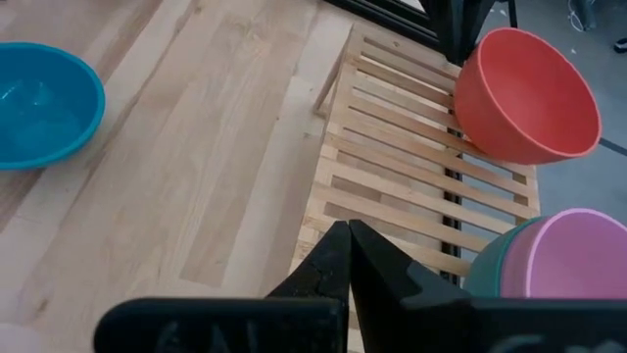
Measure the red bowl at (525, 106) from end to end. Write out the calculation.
True size ≈ 13.7 cm
Endpoints: (466, 63), (591, 150)
Size in the image = √((591 − 466)² + (150 − 63)²) = 152 px
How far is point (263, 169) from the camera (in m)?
0.448
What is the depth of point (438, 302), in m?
0.056
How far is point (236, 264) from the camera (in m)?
0.389
